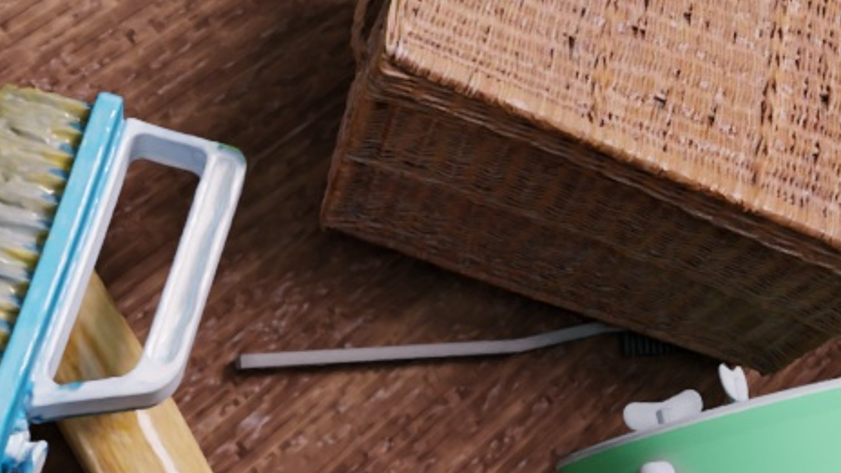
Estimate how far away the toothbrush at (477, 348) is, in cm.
57.9
